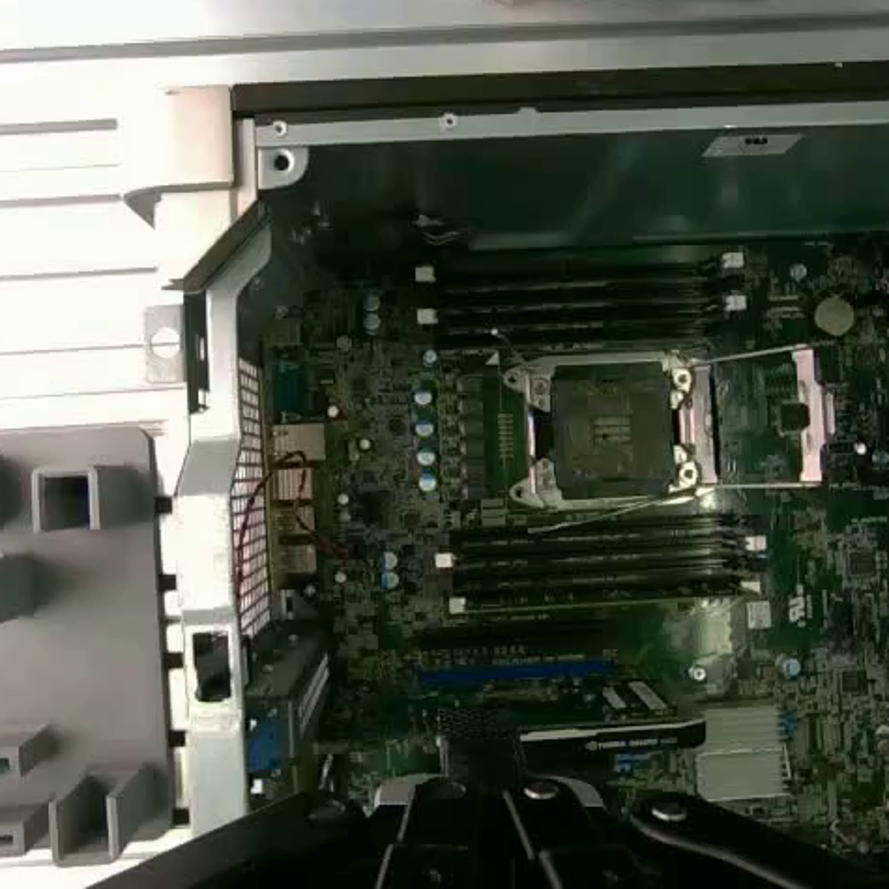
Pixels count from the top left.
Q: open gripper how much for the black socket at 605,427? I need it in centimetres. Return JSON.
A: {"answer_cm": 5.6}
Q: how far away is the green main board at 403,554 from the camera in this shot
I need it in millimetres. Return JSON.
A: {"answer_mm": 361}
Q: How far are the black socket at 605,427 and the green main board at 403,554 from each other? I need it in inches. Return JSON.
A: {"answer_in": 4.6}
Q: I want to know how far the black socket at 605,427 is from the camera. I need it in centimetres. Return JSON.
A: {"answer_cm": 36.3}
